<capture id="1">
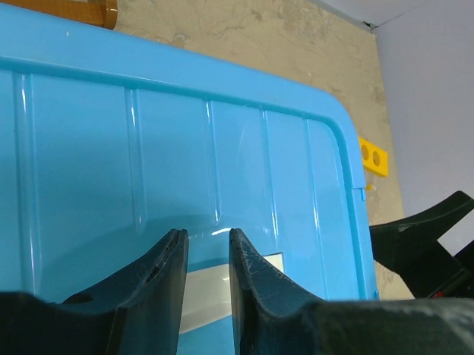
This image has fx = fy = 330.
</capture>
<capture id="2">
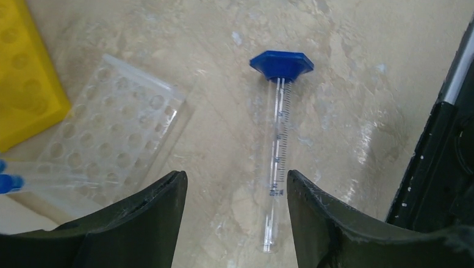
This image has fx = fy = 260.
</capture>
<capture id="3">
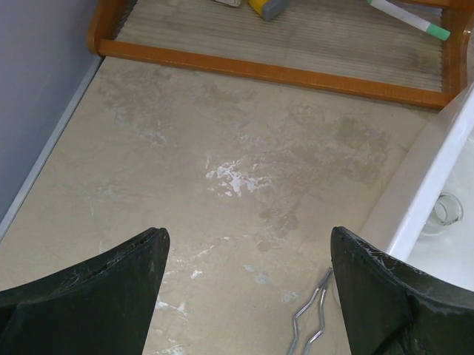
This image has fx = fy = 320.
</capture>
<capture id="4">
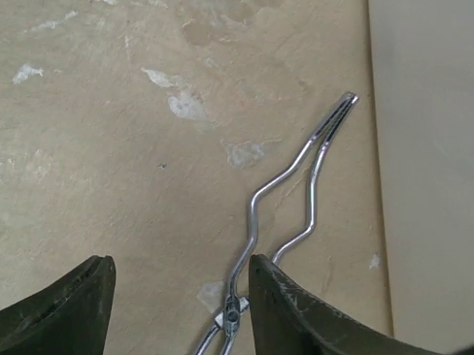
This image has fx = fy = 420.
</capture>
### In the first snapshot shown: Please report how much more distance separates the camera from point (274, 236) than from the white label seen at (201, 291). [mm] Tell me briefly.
Estimated 41 mm.

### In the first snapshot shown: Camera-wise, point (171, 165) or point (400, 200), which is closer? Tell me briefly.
Point (171, 165), I think.

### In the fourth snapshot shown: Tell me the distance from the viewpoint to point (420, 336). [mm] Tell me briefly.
222 mm.

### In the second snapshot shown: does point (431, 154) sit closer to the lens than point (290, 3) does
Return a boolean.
True

